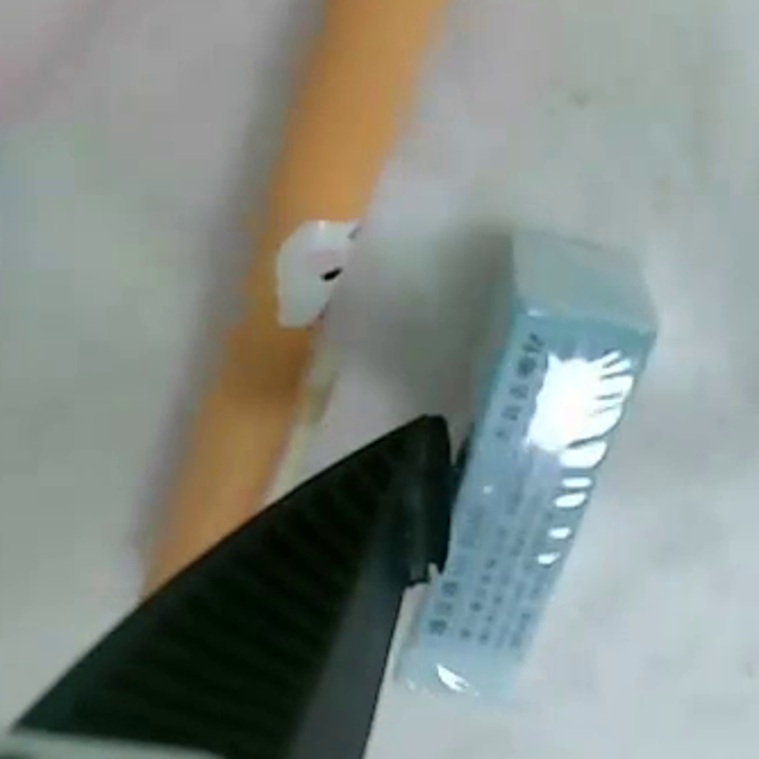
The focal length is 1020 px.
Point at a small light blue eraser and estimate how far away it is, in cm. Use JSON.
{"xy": [573, 326], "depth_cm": 11.7}
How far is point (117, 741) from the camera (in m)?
0.080
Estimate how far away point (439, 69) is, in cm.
12.1
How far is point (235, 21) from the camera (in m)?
0.119
